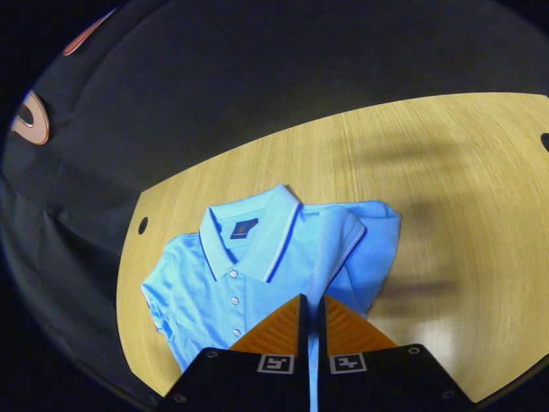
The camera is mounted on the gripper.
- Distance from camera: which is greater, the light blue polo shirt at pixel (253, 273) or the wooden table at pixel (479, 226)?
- The light blue polo shirt
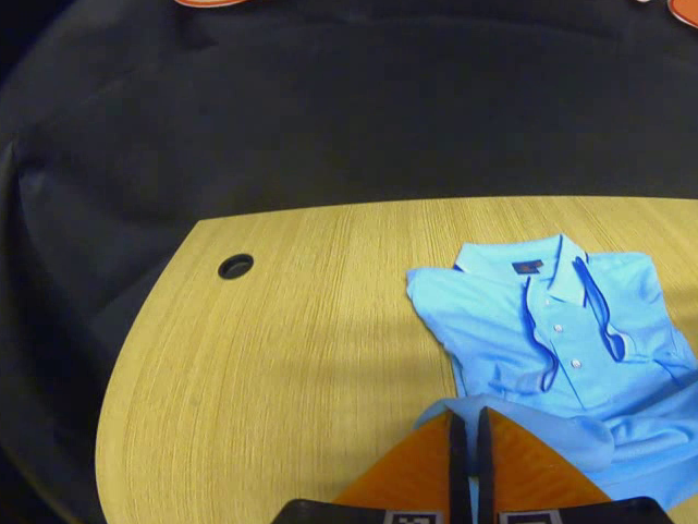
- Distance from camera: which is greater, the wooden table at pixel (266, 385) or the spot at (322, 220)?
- The spot at (322, 220)
